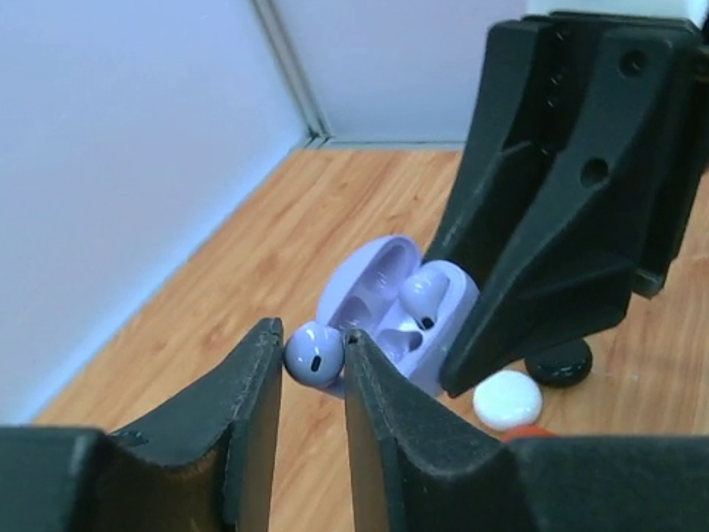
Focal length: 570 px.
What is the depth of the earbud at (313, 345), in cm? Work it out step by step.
Physical span ≈ 1.6 cm
Opposite edges: (313, 322), (313, 386)
Apparent span = 386 - 322 = 64 px
Distance = focal length * physical span / apparent span = 570 * 1.6 / 64 = 14.2 cm
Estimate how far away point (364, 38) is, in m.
0.813
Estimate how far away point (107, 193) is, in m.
0.720
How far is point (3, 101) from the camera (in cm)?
61.4
